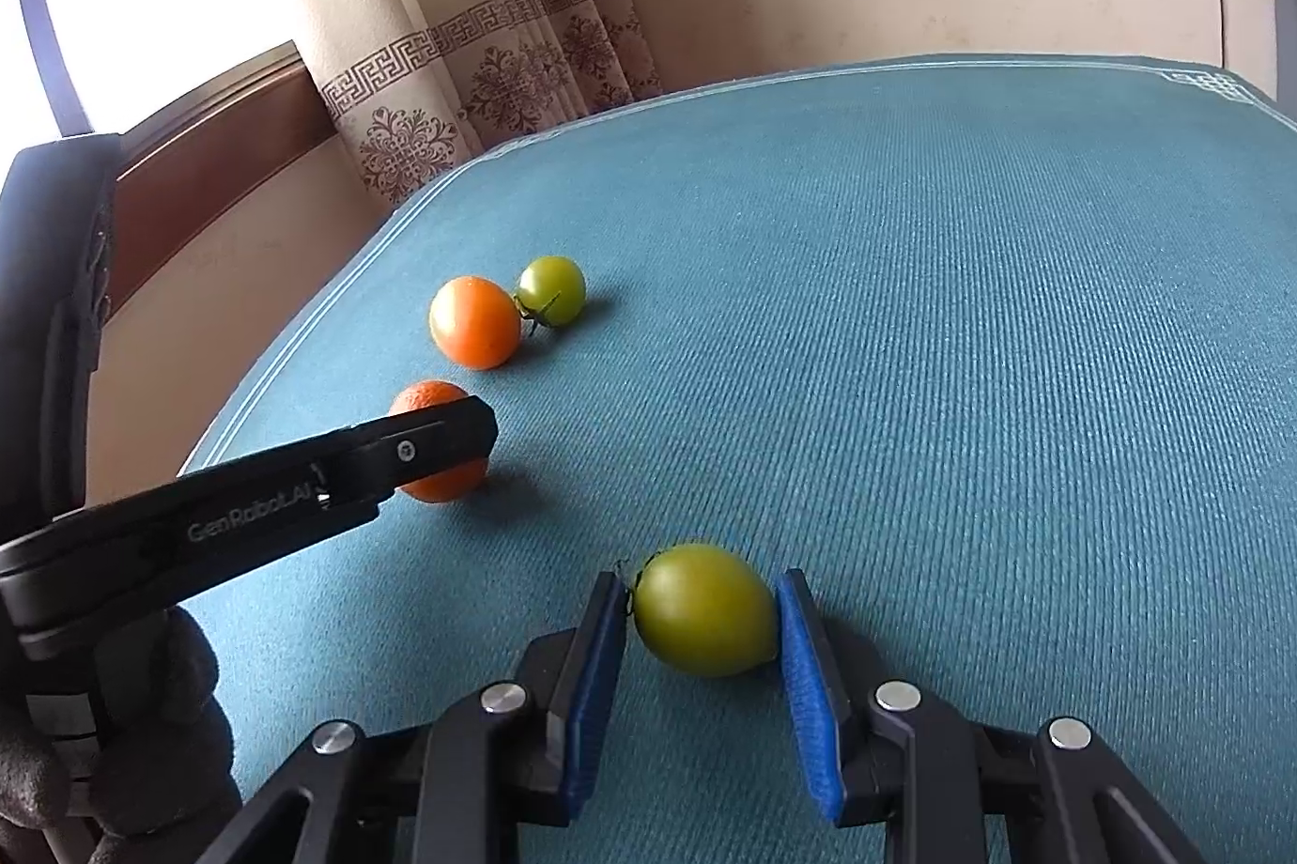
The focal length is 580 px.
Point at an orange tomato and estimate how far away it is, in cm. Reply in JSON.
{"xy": [475, 320], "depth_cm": 21.2}
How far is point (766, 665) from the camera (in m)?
0.122
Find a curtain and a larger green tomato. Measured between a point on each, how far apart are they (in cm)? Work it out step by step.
Curtain: pixel (480, 55), depth ≈ 63.1 cm
Larger green tomato: pixel (704, 609), depth ≈ 10.6 cm
Difference across the image ≈ 64.4 cm
Depth difference = 63.1 - 10.6 = 52.5 cm
Distance = √(difference across the image² + depth difference²) = √(64.4² + 52.5²) = 83.1 cm
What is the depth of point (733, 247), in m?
0.241
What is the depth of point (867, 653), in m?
0.090
